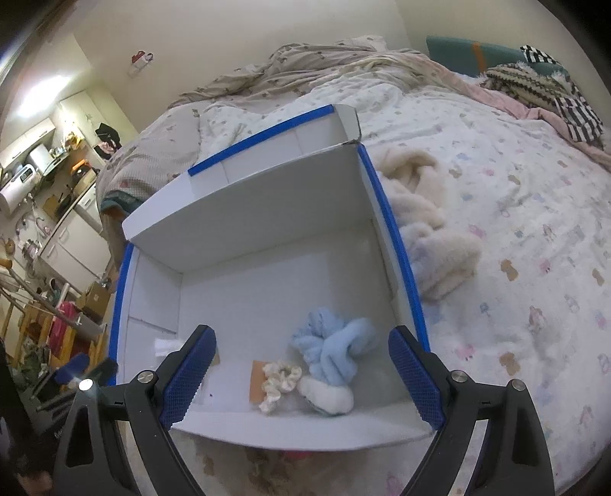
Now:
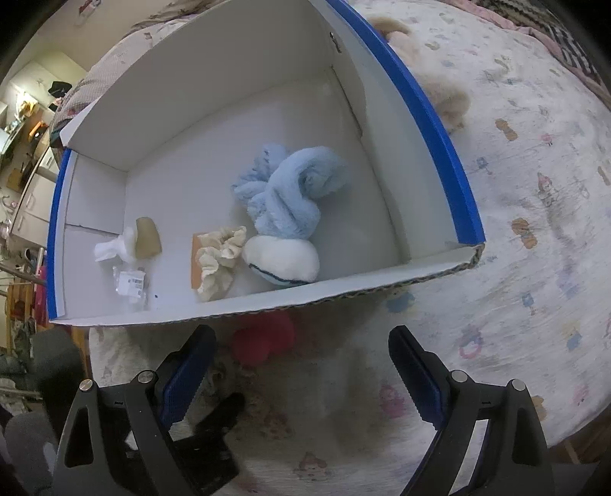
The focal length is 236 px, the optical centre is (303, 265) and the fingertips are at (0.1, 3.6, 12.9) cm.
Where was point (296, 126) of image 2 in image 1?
[341, 282]
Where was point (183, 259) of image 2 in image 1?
[242, 375]
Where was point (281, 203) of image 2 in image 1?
[332, 364]
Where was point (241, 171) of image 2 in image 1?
[298, 322]
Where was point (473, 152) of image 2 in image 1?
[478, 298]
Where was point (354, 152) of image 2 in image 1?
[384, 312]
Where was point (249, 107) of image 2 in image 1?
[301, 253]
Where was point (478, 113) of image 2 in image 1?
[487, 256]
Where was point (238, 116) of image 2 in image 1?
[291, 260]
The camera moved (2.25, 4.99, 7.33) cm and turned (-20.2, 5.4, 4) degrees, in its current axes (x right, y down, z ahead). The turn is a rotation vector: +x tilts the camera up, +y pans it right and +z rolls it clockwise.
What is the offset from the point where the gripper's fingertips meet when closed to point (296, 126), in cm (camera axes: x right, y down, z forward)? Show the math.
Match in image 1: (341, 282)
Lens distortion: too large to triangulate
Estimated depth ~ 18.8 cm
Right of the camera ~ -0.6 cm
Down from the camera ~ -12.7 cm
Offset = (right, down, depth) - fingertips = (-0.6, -12.7, 18.8) - (0.1, 3.6, 12.9) = (-0.7, -16.3, 5.9) cm
Between the fingers? no
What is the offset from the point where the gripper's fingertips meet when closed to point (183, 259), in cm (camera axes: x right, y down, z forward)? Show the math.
Match in image 1: (242, 375)
Lens distortion: too large to triangulate
Estimated depth ~ 21.3 cm
Right of the camera ~ -12.0 cm
Down from the camera ~ -0.6 cm
Offset = (right, down, depth) - fingertips = (-12.0, -0.6, 21.3) - (0.1, 3.6, 12.9) = (-12.1, -4.2, 8.4) cm
Between the fingers? no
